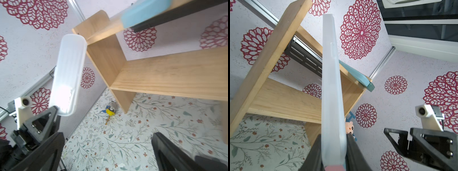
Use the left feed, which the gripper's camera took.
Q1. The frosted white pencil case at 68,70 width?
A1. 8.5 cm

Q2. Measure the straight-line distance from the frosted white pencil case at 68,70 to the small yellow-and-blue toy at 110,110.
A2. 39.2 cm

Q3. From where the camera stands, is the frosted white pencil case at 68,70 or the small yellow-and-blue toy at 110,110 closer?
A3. the frosted white pencil case

